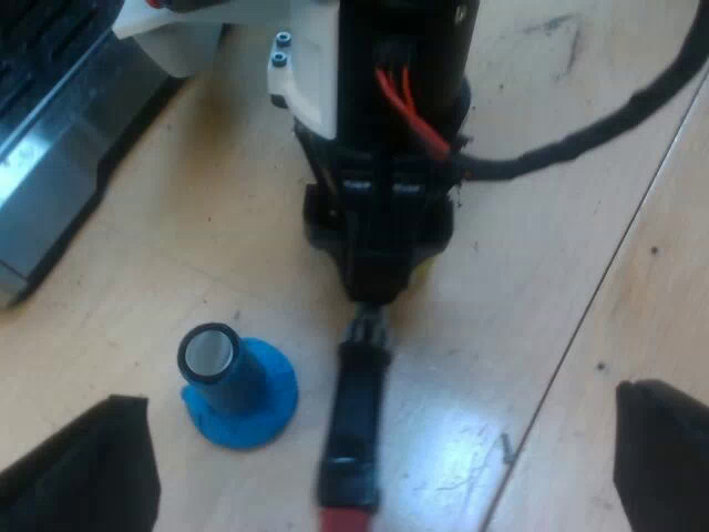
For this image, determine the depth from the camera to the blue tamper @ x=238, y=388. 267 mm
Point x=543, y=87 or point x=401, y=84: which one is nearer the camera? point x=401, y=84
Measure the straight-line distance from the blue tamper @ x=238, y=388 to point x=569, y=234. 186 mm
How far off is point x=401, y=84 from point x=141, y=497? 158 mm
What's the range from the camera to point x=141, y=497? 114 mm
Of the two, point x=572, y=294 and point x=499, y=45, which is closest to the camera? point x=572, y=294
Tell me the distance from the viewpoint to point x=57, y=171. 317 mm
